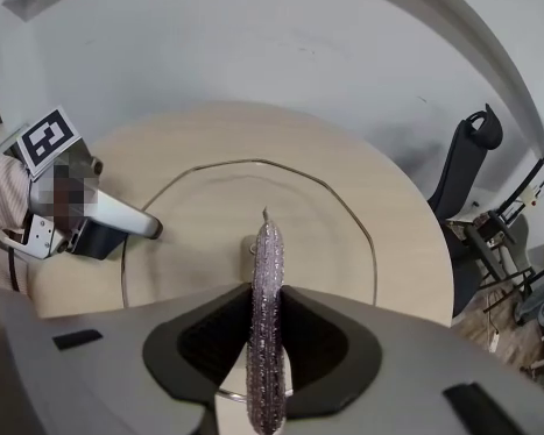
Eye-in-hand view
Q: Depth reading at pixel (268, 211)? Measure in inches. A rough figure will do. Don't use digits.
A: Twelve inches.
Q: Depth reading at pixel (355, 79)? Measure in inches. A rough figure will do. Don't use digits.
A: Twenty-three inches.
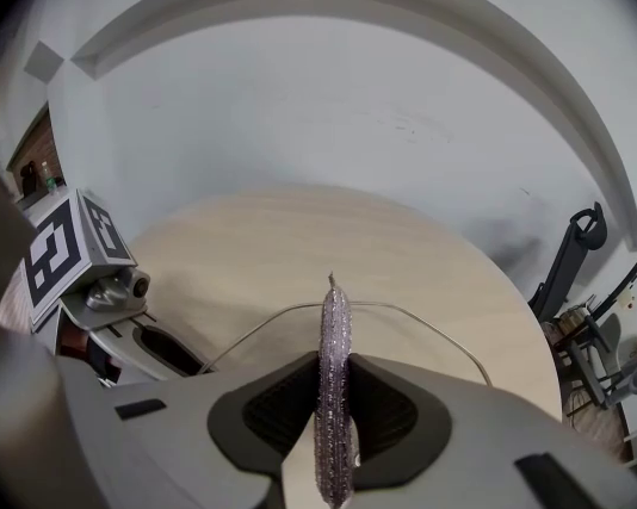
Q: Depth reading at pixel (314, 329)? Measure in inches. A rough figure will do. Don't use digits.
A: Nine inches.
Q: Depth reading at pixel (447, 216)? Measure in inches. A rough figure will do. Don't use digits.
A: Twenty-six inches.
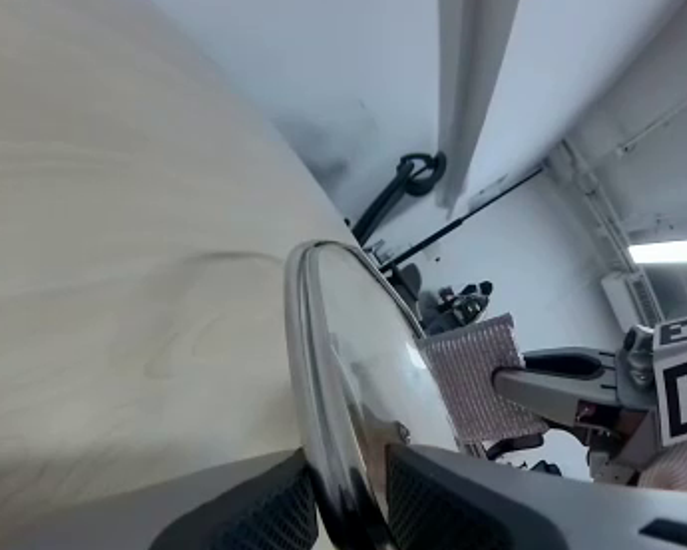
Q: Depth reading at pixel (231, 142)? Measure in inches. A rough figure will do. Don't use digits.
A: Fourteen inches.
Q: Depth reading at pixel (544, 194)? Measure in inches. A rough figure will do. Don't use digits.
A: One hundred thirty-nine inches.
